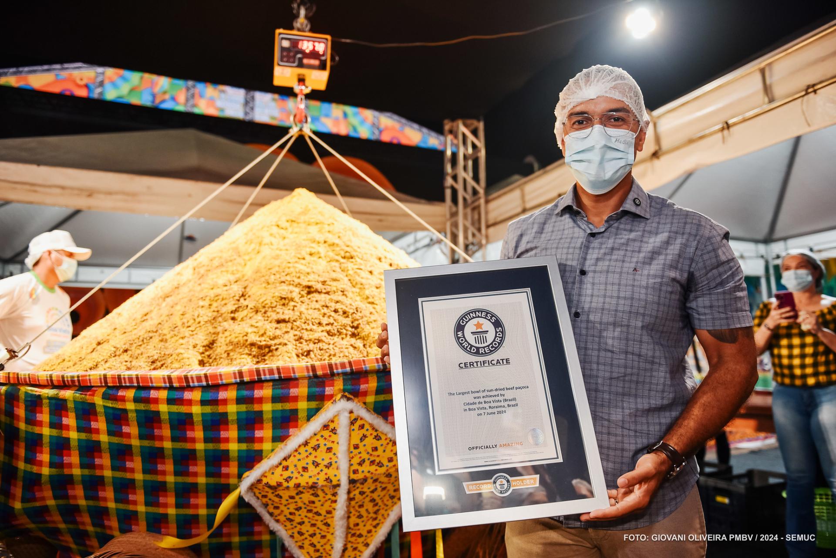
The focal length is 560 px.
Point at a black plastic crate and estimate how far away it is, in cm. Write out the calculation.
Position in the image: (744, 503)
Opposite edges: (702, 504), (783, 501)
Size in pixels = √((783 - 702)² + (504 - 501)²) = 81 px
True size ≈ 40.9 cm
Distance = focal length · true size / size in pixels = 560 · 40.9 / 81 = 282.8 cm
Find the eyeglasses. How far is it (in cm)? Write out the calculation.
Position in the image: (605, 119)
Opposite edges: (564, 126), (635, 120)
Size in pixels = √((635 - 564)² + (126 - 120)²) = 71 px
True size ≈ 15.6 cm
Distance = focal length · true size / size in pixels = 560 · 15.6 / 71 = 123.0 cm
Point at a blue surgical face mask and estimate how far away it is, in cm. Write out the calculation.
Position in the image: (599, 158)
Opposite edges: (567, 166), (635, 150)
Size in pixels = √((635 - 567)² + (166 - 150)²) = 70 px
True size ≈ 14.8 cm
Distance = focal length · true size / size in pixels = 560 · 14.8 / 70 = 118.4 cm
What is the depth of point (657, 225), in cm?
113.6
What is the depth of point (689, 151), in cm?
300.0
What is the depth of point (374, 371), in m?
1.21
